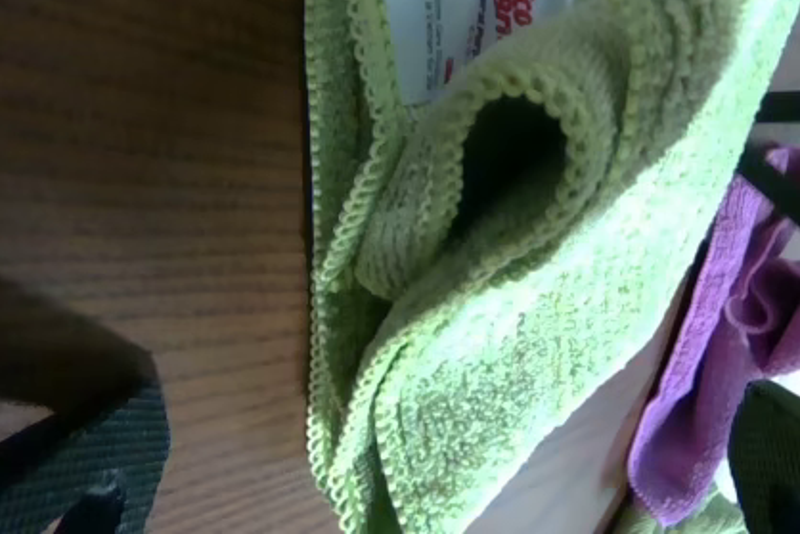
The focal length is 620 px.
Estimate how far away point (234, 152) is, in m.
0.094
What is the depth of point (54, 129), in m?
0.074
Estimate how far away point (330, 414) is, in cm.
12.0
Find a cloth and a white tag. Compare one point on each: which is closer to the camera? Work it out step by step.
Cloth: pixel (766, 330), depth ~ 39.0 cm
White tag: pixel (460, 0), depth ~ 10.1 cm
Comparison: 10.1 < 39.0
Answer: white tag
